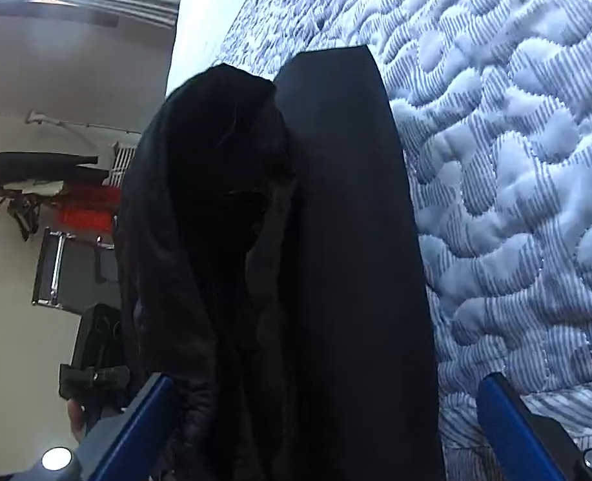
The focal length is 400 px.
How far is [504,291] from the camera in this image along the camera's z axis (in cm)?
11.4

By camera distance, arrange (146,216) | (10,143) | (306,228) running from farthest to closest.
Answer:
(10,143) > (306,228) > (146,216)

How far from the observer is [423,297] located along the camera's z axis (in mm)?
122

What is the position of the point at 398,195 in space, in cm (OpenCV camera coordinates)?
(3.4, -1.5, 12.7)

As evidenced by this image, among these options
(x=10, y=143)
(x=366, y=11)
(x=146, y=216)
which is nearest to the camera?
(x=146, y=216)

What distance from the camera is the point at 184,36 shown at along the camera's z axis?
113.9 centimetres

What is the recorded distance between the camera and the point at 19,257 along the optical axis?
2084mm

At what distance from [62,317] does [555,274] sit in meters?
2.633

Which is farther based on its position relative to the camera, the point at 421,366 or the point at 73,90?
the point at 73,90

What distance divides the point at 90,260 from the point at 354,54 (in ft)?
7.037

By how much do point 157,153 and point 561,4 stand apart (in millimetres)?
135

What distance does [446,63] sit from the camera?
13.8 cm

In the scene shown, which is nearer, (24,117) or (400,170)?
(400,170)

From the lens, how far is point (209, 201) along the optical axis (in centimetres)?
12.5

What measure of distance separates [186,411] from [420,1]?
19.4 cm

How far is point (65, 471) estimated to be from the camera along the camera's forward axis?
0.206 ft

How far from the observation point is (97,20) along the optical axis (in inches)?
74.89

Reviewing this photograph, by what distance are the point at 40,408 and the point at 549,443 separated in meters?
2.713

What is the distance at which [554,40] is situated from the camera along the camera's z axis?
93 millimetres

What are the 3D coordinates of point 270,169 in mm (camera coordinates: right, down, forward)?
(-9, -24, 134)

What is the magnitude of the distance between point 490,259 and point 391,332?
0.041 metres

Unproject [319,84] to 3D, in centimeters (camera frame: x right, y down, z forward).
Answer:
(0.8, -6.0, 14.3)

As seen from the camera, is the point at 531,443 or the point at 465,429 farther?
the point at 465,429
